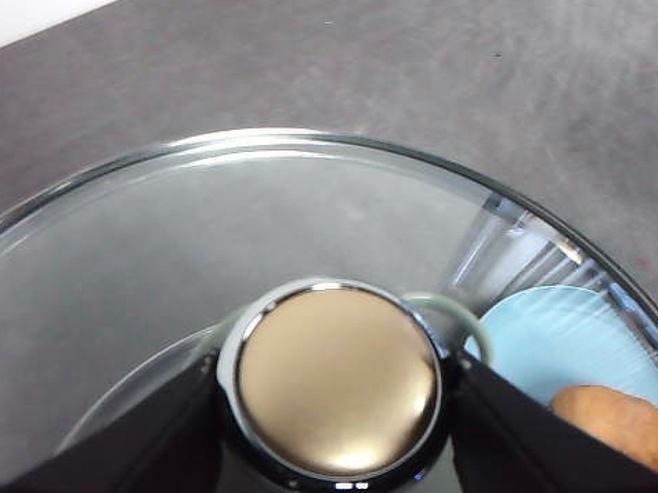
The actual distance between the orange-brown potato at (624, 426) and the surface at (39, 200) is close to 0.370 m.
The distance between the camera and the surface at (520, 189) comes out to 0.571 m.
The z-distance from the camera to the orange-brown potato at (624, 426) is 0.398 m.
